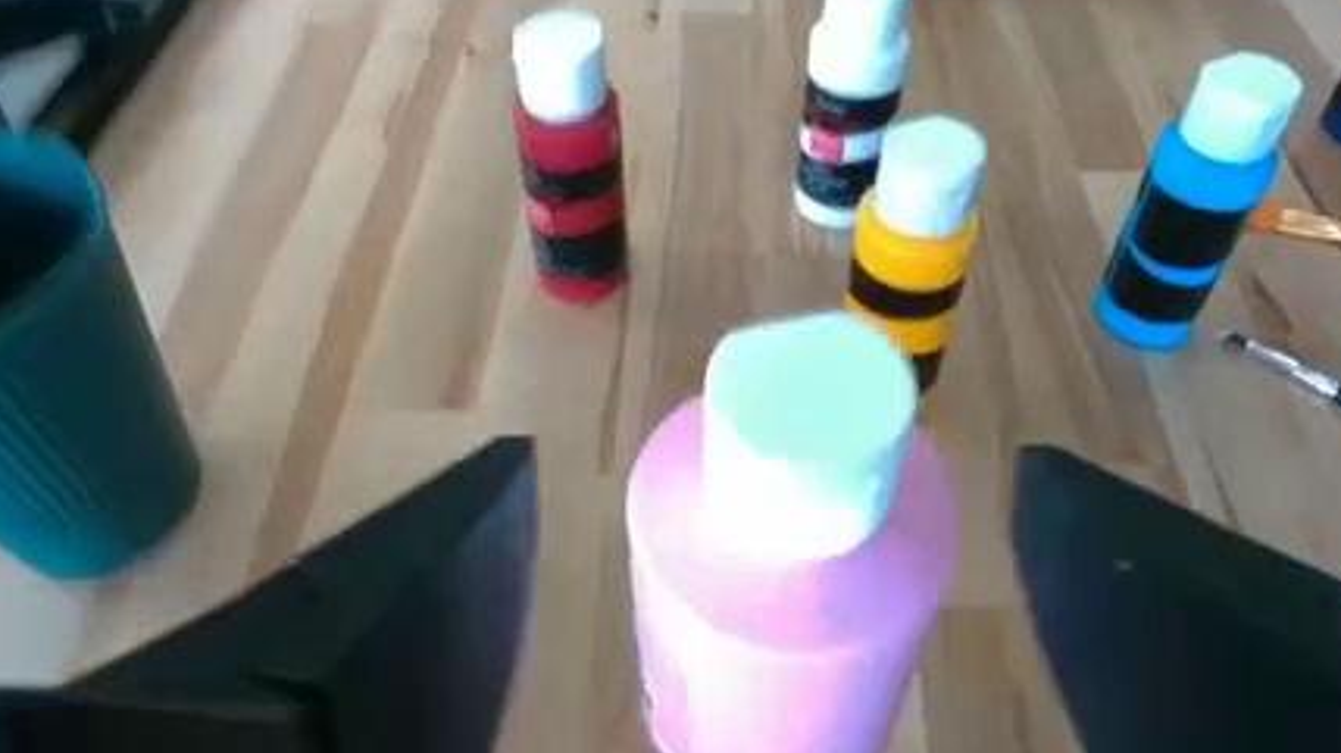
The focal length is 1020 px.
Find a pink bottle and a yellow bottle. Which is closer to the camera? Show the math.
Pink bottle: pixel (789, 495), depth ~ 11.8 cm
Yellow bottle: pixel (920, 207), depth ~ 26.5 cm
Compare the depths: 11.8 < 26.5
Closer: pink bottle
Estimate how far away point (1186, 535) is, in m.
0.082
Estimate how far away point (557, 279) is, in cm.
35.5
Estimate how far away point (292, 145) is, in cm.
42.5
